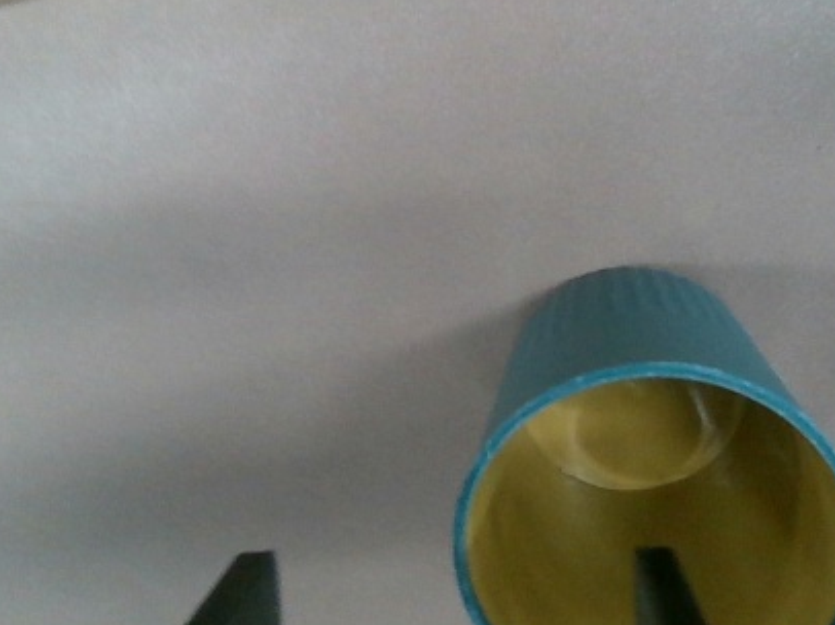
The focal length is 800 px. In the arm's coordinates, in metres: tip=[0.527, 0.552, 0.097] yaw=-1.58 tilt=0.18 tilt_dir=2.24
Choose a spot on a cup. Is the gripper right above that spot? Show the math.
Cup: at (642, 428)
Going straight down, the gripper lands at: (460, 567)
Error right in the image ~ 0.040 m
Error up in the image ~ -0.002 m
Image right, in the arm's axes = (cos(yaw), sin(yaw)) = (cos(-1.58), sin(-1.58)) = (-0.009, -1.000)
Image up, in the arm's axes = (-sin(yaw), cos(yaw)) = (1.000, -0.009)
Move = error right * image right + error up * image up = 0.040 * (-0.009, -1.000) + (-0.002) * (1.000, -0.009) = (-0.002, -0.040) m
New position = tip + move = (0.527, 0.552) + (-0.002, -0.040) = (0.525, 0.512) m
Distance to move = sqrt((-0.002)**2 + (-0.040)**2) = 0.040 m
Lined up (within 0.02 m)? 0.040 >= 0.02, so no
